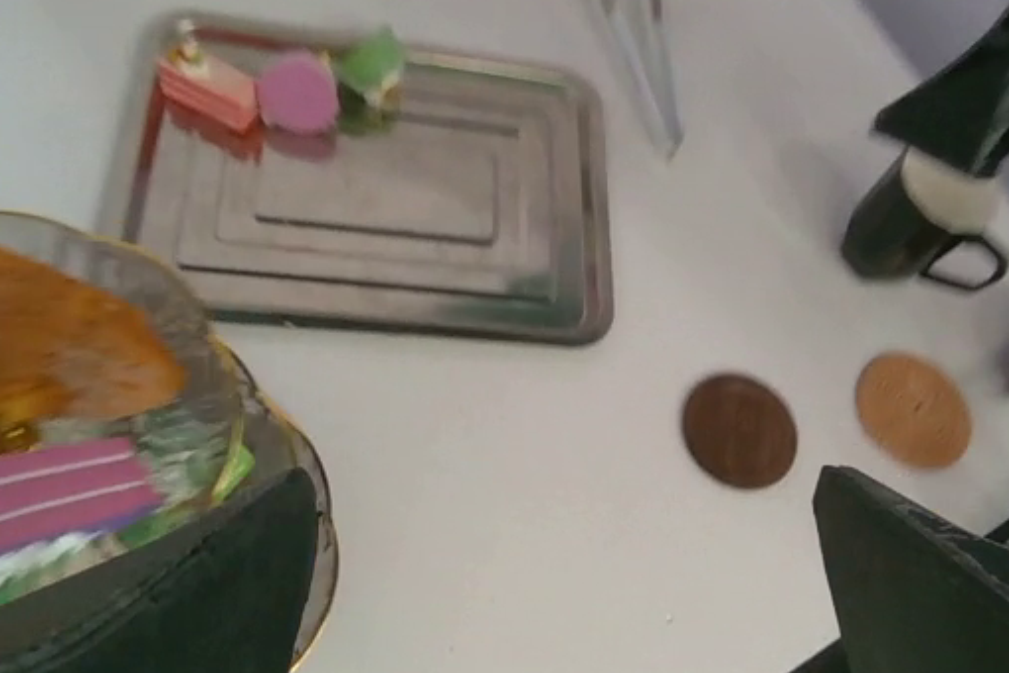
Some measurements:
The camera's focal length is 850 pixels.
(1) Where in the image do you see a lighter coaster, and how far from the camera (in cm)? Not visible? Then just say n/a.
Solution: <913, 408>, 67.5 centimeters
